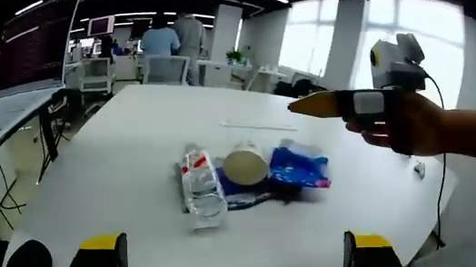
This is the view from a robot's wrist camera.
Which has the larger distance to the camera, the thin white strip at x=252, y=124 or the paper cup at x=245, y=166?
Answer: Farther: the thin white strip
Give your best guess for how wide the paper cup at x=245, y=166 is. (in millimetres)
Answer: About 73 millimetres, judging by the image.
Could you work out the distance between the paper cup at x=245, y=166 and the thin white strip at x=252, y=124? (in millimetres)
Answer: Straight line: 349 millimetres.
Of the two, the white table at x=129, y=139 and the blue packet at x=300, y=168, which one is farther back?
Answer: The white table is deeper.
